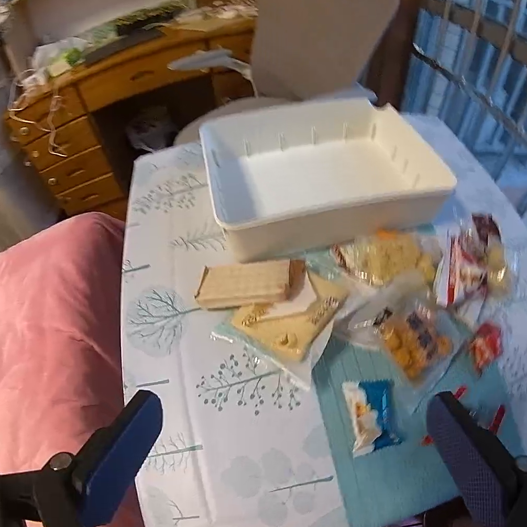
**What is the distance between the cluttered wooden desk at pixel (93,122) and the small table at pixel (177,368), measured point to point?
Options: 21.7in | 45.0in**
45.0in

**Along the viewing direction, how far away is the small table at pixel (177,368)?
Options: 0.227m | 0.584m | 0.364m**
0.364m

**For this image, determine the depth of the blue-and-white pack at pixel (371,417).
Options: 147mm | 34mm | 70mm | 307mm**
307mm

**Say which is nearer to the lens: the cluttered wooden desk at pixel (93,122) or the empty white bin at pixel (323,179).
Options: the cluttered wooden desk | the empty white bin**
the empty white bin

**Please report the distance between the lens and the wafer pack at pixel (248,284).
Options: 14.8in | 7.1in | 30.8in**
14.8in

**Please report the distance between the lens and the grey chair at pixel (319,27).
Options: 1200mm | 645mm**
645mm

